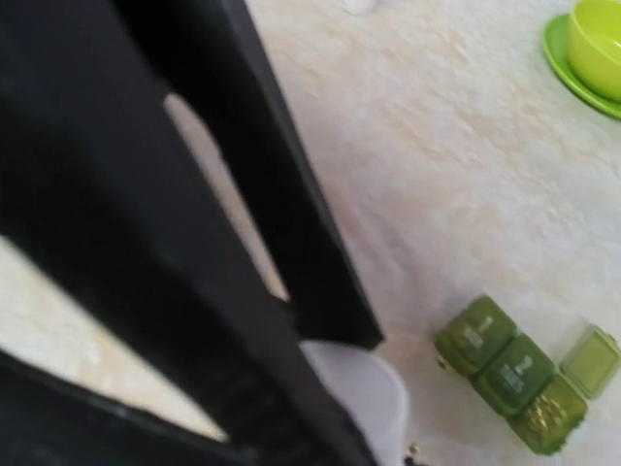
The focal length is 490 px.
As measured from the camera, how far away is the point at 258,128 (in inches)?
2.97

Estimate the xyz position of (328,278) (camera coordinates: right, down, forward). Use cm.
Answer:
(0.4, 0.8, 8.4)

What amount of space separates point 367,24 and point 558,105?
18.1cm

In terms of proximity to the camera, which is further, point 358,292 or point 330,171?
point 330,171

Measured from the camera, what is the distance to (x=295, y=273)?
0.084m

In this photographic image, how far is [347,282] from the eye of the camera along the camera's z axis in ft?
0.274

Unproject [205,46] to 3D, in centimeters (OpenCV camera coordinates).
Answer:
(-1.5, -2.8, 7.2)

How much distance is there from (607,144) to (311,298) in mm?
388

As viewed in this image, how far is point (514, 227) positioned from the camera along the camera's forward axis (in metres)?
0.318

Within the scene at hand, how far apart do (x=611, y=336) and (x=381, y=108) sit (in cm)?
22.3

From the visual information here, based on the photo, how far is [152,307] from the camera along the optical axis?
3.6 cm

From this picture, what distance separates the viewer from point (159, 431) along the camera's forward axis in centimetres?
5.8

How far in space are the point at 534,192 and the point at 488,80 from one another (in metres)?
0.117

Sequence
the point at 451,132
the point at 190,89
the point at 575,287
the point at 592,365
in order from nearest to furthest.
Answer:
the point at 190,89
the point at 592,365
the point at 575,287
the point at 451,132

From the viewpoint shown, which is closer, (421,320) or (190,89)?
(190,89)

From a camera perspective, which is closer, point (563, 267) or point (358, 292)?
point (358, 292)

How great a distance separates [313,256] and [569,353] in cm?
23.7

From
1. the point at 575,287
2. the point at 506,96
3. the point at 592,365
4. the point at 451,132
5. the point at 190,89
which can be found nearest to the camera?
the point at 190,89

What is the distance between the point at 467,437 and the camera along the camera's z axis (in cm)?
24.5

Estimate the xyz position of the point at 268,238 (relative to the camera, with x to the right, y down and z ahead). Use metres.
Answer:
(-0.006, 0.001, 0.082)

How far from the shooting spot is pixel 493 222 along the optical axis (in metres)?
0.318

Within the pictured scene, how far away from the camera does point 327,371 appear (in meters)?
0.077

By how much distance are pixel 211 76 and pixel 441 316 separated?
0.239 m
